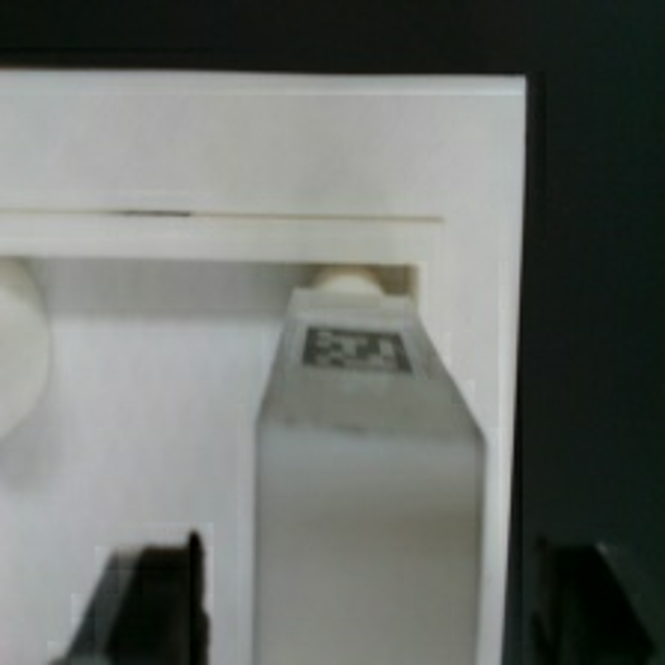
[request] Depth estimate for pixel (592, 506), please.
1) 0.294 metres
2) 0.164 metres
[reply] 2)
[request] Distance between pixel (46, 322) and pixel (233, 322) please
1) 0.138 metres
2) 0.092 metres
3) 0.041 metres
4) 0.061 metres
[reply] 4)
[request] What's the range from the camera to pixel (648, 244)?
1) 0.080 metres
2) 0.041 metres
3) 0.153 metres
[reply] 3)
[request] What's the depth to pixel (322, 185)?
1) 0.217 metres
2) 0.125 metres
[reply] 2)
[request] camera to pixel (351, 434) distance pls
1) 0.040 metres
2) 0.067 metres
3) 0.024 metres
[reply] 2)
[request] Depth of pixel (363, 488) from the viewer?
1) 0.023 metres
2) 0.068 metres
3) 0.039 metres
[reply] 2)
